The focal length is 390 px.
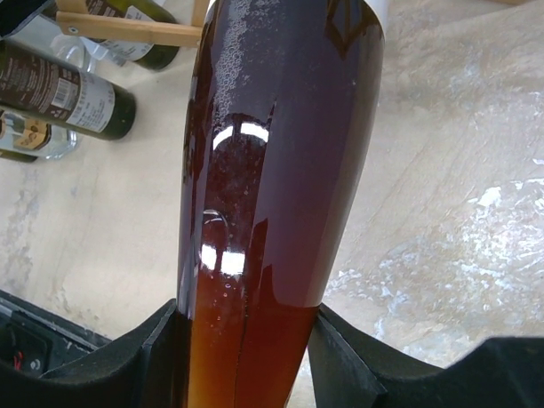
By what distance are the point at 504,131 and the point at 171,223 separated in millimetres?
330

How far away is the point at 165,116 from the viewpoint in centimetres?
46.7

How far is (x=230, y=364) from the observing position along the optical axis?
11.3 cm

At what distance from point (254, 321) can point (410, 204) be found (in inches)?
8.97

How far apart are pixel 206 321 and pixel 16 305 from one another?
2.081 ft

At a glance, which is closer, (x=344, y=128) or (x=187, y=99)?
(x=344, y=128)

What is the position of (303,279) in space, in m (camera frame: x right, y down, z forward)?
(0.009, 0.022, 0.114)

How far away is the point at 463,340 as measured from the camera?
0.275m

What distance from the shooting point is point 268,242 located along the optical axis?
109mm

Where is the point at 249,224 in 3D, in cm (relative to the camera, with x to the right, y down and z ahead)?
(-0.7, 0.6, 10.8)

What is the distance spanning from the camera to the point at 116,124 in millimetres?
476

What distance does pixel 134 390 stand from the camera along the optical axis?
0.070 metres

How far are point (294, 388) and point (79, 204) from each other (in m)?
0.394

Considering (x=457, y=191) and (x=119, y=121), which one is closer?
(x=457, y=191)

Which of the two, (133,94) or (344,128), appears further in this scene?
(133,94)

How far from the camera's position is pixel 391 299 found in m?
0.304

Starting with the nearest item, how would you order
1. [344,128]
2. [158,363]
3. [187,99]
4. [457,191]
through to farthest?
[158,363] < [344,128] < [457,191] < [187,99]

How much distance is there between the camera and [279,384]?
119 millimetres

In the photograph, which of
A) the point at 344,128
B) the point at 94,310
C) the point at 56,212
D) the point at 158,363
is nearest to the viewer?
the point at 158,363

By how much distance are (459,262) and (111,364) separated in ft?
0.878

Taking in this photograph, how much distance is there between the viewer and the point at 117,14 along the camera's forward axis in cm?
39.2

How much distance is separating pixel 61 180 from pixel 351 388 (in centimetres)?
60.2

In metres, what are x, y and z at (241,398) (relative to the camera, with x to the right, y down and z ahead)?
(-0.010, 0.060, 0.117)
